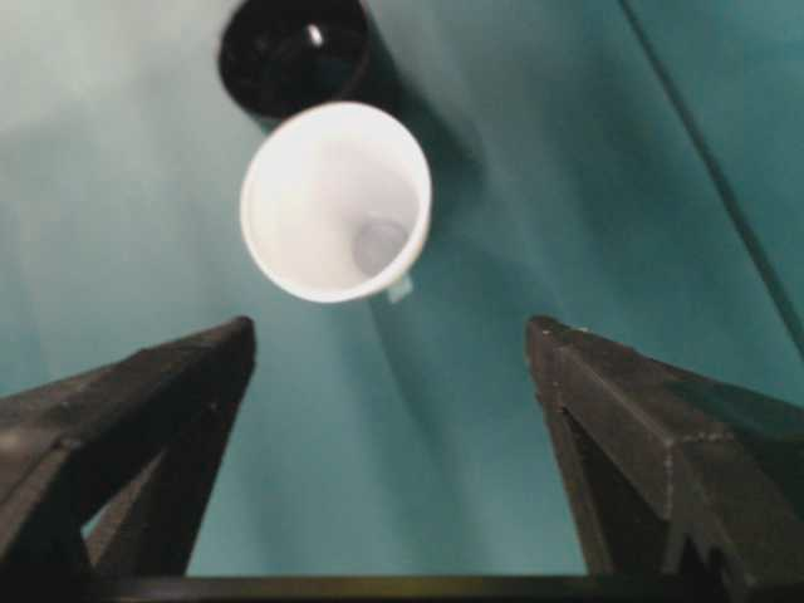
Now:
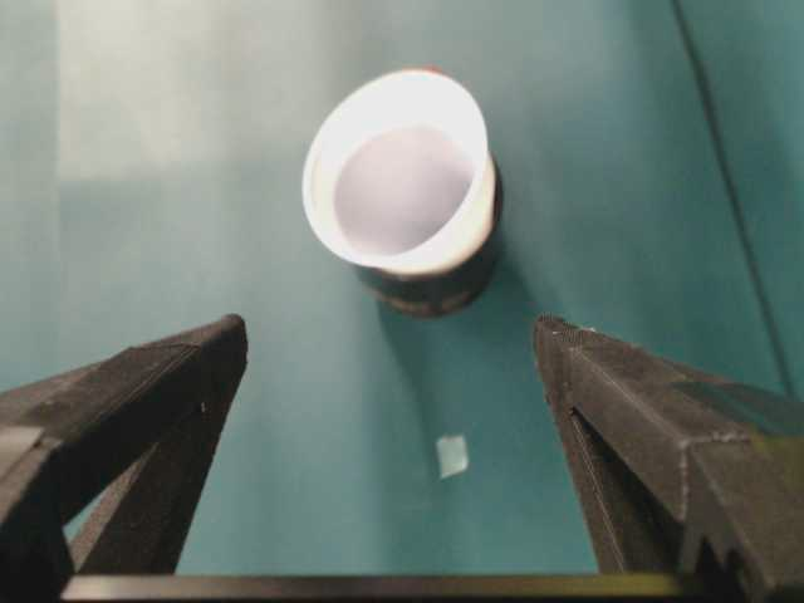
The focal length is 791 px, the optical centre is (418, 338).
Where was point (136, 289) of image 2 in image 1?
[75, 202]
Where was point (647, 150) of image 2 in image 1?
out of view
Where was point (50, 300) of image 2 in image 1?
[2, 234]
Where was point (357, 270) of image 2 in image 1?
moved
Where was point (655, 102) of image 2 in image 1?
out of view
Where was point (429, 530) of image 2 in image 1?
[393, 348]
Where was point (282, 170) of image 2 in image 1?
[178, 51]
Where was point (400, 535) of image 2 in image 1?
[367, 359]
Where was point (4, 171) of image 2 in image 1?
out of view
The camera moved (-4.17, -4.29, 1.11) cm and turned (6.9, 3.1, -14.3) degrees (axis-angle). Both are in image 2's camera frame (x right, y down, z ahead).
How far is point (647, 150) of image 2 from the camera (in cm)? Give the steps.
Same point in image 1: out of view, so can't triangulate
Depth ≈ 39.0 cm
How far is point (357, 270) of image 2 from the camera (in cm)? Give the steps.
Same point in image 1: it moved, so can't triangulate
Depth ≈ 35.3 cm
